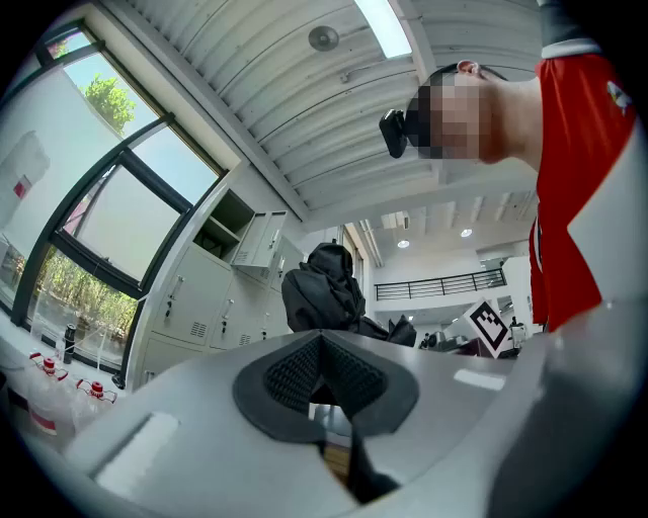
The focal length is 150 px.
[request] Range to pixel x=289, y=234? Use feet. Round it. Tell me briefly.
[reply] Close to 7 ft.
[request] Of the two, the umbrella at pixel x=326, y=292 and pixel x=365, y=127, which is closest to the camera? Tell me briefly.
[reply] The umbrella at pixel x=326, y=292, I think.
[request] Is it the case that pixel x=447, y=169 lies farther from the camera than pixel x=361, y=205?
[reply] no
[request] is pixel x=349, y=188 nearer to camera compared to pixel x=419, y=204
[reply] no
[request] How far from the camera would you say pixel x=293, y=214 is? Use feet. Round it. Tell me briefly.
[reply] Around 7 ft.
